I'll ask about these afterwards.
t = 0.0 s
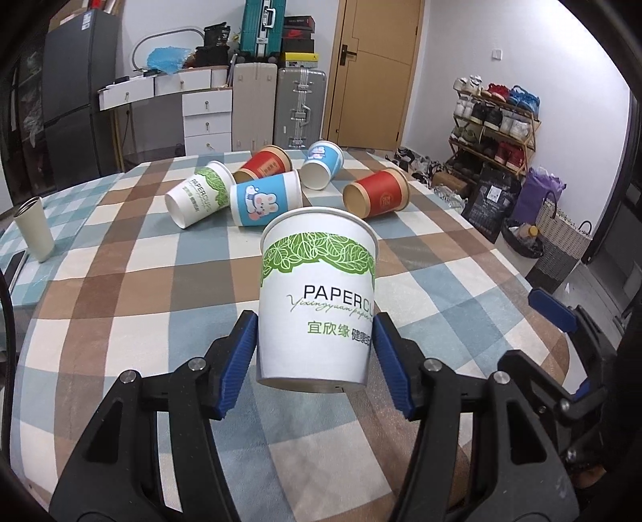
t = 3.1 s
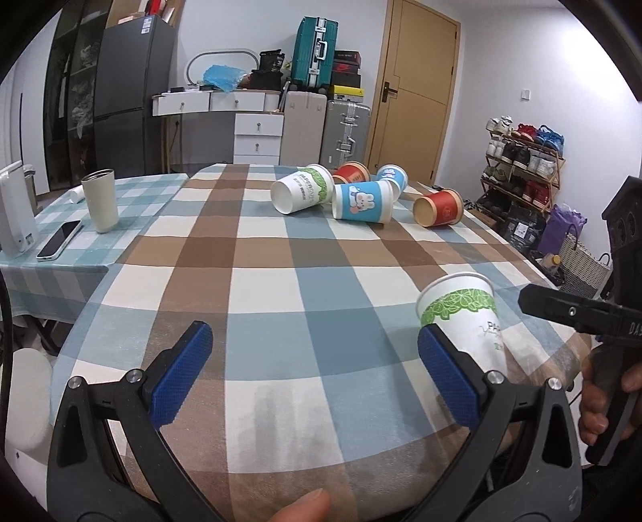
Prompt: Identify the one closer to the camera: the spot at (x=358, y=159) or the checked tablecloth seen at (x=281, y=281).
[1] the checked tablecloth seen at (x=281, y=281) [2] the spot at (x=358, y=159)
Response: [1] the checked tablecloth seen at (x=281, y=281)

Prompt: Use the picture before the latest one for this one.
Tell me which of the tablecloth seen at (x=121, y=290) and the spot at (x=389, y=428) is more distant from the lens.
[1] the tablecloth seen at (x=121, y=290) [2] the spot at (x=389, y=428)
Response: [1] the tablecloth seen at (x=121, y=290)

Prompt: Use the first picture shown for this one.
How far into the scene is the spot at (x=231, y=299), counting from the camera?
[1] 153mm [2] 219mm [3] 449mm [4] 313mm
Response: [2] 219mm

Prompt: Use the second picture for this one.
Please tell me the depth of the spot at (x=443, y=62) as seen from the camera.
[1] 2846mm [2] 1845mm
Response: [2] 1845mm

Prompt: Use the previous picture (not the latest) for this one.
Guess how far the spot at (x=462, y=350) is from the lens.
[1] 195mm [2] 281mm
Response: [1] 195mm

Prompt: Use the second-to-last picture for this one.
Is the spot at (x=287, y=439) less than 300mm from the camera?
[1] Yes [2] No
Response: [1] Yes

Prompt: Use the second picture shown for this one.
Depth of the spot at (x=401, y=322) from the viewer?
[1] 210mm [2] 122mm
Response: [1] 210mm

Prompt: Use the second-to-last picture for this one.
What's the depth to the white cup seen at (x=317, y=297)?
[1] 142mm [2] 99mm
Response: [2] 99mm

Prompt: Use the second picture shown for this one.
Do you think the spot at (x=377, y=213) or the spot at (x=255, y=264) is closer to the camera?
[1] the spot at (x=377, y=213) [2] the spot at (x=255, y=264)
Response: [2] the spot at (x=255, y=264)

